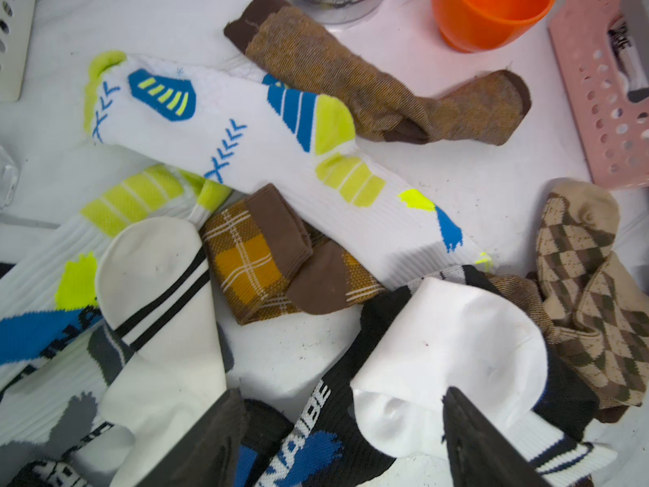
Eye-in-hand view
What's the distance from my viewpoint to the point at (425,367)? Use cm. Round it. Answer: Approximately 17 centimeters.
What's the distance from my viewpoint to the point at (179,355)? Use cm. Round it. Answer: Approximately 18 centimeters.
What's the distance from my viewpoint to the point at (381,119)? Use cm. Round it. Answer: Approximately 23 centimeters.
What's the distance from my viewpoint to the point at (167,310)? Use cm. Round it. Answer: Approximately 18 centimeters.
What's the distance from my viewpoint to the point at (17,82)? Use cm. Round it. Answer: Approximately 22 centimeters.
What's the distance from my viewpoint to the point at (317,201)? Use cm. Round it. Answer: Approximately 20 centimeters.
